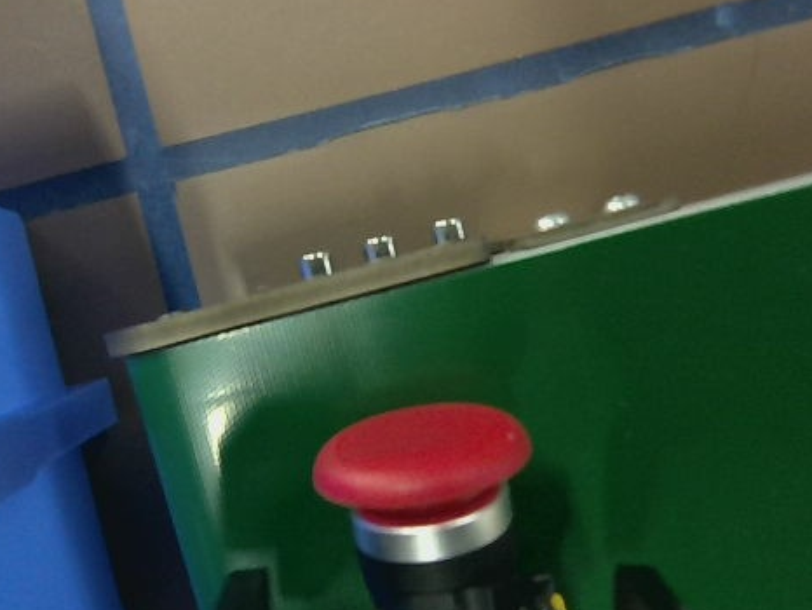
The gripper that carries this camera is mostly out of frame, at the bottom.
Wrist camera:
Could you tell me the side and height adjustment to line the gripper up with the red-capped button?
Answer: 0.3 cm left and 3.2 cm up
